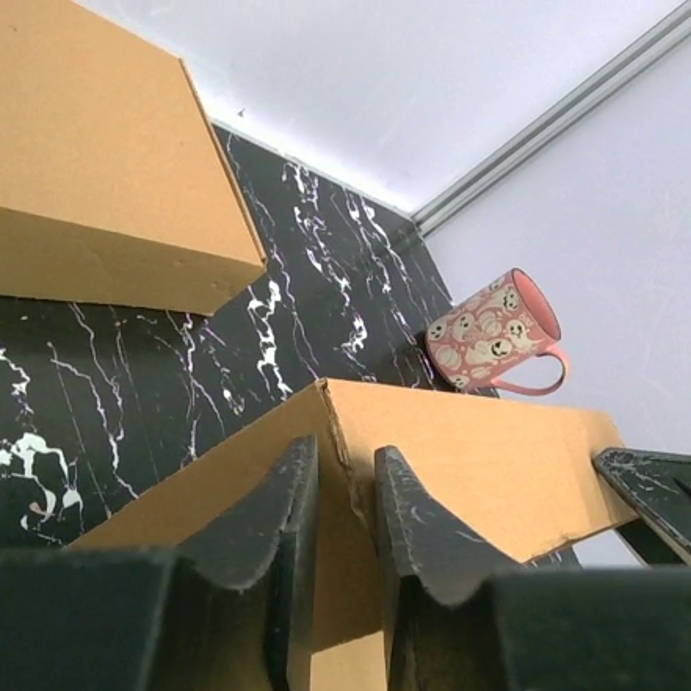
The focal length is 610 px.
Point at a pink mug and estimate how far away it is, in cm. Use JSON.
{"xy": [506, 325], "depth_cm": 60.1}
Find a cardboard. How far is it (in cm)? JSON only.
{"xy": [39, 157], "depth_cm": 28.6}
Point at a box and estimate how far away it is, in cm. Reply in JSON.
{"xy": [506, 463], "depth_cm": 21.3}
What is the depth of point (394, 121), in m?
0.700
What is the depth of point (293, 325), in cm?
49.1
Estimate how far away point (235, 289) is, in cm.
39.8
